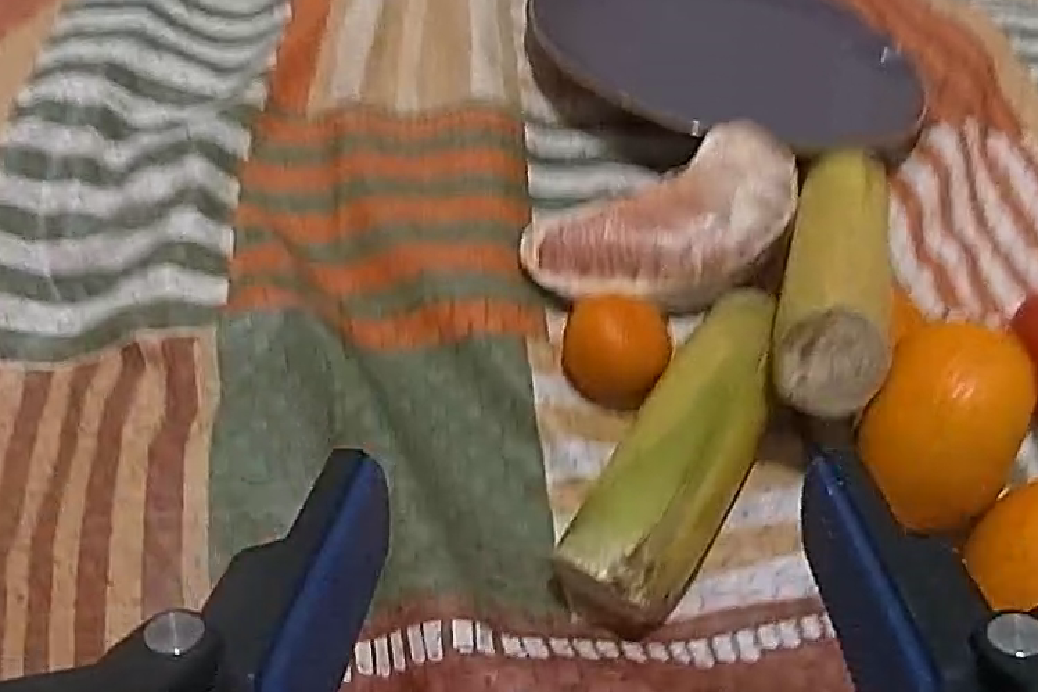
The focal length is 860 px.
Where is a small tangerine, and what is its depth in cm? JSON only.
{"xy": [618, 348], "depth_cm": 26.2}
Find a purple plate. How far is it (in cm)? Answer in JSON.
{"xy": [722, 43], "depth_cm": 42.0}
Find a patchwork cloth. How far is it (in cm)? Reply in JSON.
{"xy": [112, 217], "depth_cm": 28.7}
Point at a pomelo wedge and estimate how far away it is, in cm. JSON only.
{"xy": [667, 223], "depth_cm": 29.6}
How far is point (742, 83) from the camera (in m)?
0.397
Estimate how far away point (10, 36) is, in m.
0.320
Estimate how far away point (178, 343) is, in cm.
25.2
